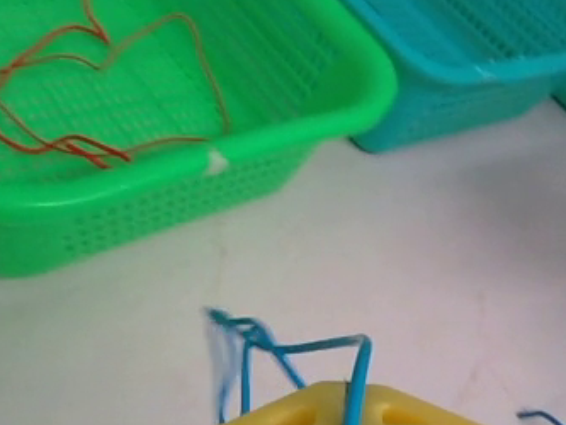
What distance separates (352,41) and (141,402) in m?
0.22

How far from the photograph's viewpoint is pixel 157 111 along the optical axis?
1.387ft

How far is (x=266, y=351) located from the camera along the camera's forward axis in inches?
13.36

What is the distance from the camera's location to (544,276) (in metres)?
0.44

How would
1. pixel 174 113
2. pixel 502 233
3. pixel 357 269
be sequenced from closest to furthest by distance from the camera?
1. pixel 357 269
2. pixel 174 113
3. pixel 502 233

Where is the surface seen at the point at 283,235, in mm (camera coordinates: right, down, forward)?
(1, 13, 394)

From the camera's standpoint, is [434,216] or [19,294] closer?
[19,294]

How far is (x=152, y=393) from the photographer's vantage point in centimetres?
30.8

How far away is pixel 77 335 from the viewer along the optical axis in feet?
1.03

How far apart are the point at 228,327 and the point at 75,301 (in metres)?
0.07

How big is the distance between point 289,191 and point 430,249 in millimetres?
98

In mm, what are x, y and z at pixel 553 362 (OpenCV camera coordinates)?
(162, 91, 394)

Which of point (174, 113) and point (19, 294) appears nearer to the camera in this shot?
point (19, 294)

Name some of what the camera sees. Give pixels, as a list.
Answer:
- thin blue wire [289,351]

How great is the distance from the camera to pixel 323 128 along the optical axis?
12.34 inches

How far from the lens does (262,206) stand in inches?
15.88

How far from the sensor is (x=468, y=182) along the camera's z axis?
0.48 meters

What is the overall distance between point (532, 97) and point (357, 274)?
0.770 ft
